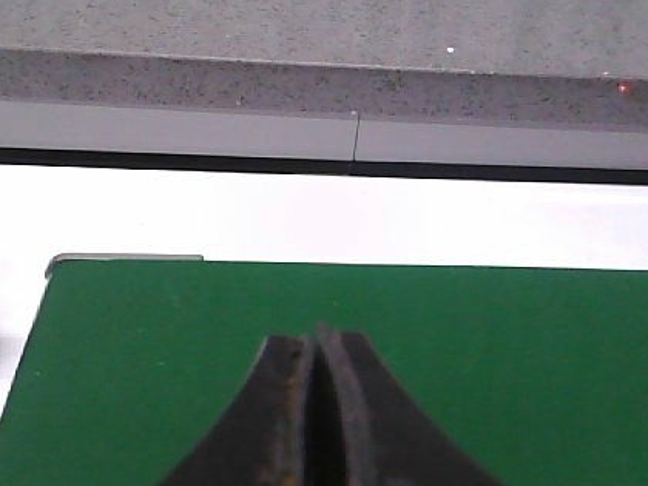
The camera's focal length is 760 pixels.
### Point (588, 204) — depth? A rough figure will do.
59 cm

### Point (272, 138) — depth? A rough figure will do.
58 cm

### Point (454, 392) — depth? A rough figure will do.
35 cm

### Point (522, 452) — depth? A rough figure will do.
32 cm

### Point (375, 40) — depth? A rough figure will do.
56 cm

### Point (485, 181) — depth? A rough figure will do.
60 cm

